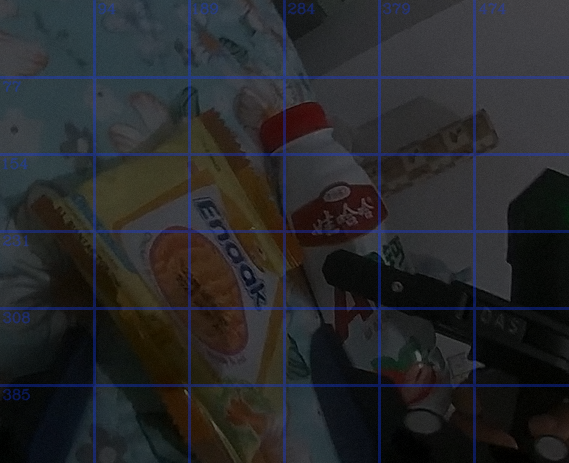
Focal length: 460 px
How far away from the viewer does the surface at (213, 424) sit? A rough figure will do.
0.12 m
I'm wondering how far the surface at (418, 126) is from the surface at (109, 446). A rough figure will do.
2.04 m
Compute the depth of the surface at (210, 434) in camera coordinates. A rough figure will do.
0.12 m
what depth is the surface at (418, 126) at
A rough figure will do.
1.97 m
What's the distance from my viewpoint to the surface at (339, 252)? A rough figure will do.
0.23 m
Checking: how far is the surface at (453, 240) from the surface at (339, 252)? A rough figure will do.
1.79 m
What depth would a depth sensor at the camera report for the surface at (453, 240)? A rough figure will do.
1.87 m
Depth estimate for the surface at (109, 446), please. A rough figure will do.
0.11 m
